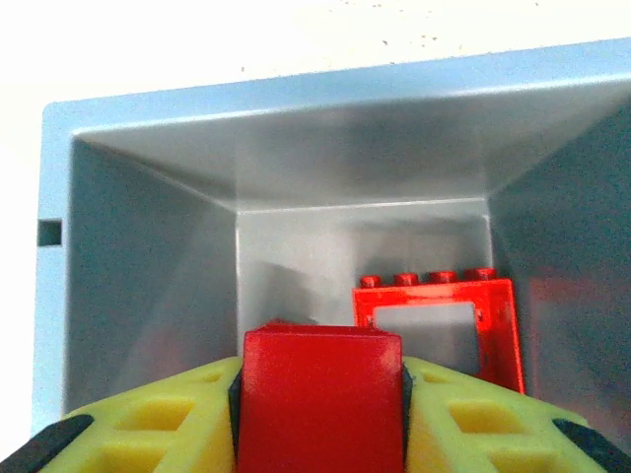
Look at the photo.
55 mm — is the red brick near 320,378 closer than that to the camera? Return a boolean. false
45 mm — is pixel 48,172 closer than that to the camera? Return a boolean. false
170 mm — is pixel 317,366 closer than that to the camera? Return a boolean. true
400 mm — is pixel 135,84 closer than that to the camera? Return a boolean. true
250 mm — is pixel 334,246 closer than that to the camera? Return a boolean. true
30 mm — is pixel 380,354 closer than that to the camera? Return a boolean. false
